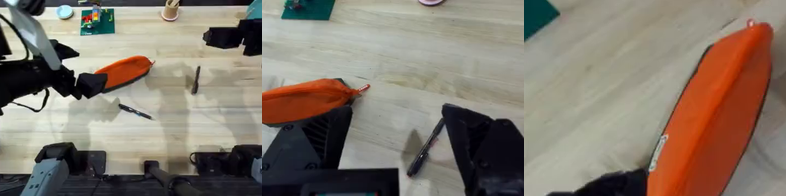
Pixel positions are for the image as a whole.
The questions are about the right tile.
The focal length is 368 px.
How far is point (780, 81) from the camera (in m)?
0.426
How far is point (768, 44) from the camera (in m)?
0.362
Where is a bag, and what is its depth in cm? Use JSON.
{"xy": [715, 117], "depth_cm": 31.3}
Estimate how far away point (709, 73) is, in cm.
34.3
